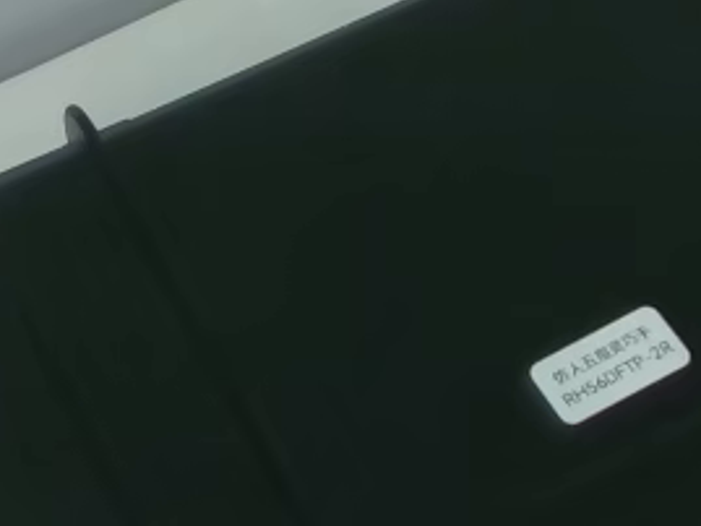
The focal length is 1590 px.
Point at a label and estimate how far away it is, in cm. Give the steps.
Location: (608, 368)
Endpoints: (544, 400), (673, 331)
Size in pixels = √((673 - 544)² + (400 - 331)²) = 146 px
True size ≈ 3.0 cm
Depth = focal length × true size / size in pixels = 1590 × 3.0 / 146 = 32.7 cm
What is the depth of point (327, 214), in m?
0.341
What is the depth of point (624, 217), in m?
0.333
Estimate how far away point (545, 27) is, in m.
0.355
